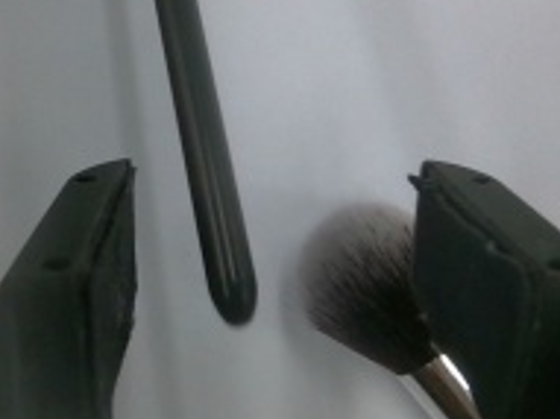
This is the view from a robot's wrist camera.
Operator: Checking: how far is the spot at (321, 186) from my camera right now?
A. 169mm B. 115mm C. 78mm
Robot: A
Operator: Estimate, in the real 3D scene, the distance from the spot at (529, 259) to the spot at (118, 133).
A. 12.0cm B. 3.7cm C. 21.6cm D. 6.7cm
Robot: A
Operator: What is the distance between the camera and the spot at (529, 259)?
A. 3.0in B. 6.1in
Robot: A
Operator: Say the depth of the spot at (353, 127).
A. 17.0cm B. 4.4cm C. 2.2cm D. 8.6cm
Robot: A
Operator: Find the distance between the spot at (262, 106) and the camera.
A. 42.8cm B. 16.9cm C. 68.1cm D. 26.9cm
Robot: B
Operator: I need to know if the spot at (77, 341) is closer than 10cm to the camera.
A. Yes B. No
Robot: A
